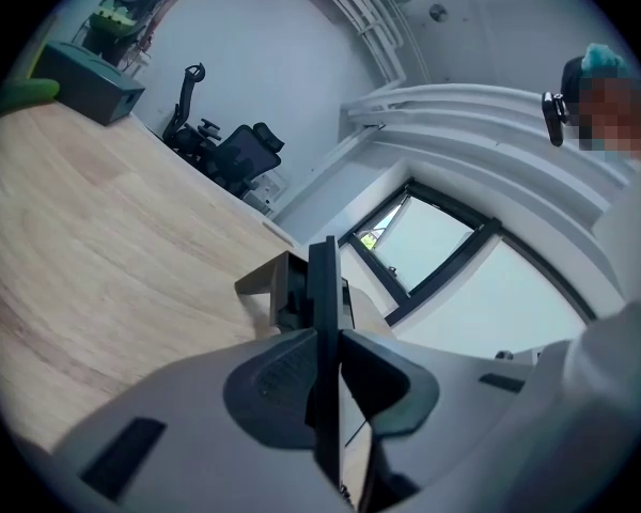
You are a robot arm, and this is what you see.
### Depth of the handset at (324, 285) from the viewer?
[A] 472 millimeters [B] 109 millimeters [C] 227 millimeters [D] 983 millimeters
[B] 109 millimeters

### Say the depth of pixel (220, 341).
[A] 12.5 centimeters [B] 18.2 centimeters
[A] 12.5 centimeters

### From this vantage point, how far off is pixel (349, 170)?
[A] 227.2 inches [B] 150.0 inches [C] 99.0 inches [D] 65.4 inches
[D] 65.4 inches

